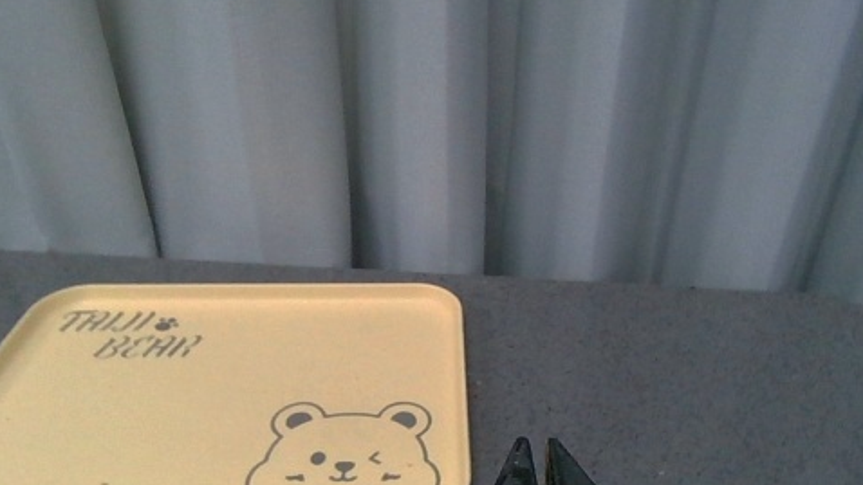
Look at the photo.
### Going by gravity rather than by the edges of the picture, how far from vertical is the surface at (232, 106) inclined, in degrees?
3 deg

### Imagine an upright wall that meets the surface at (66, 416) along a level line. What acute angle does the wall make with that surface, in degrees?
90 deg

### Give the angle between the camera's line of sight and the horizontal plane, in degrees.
28 deg

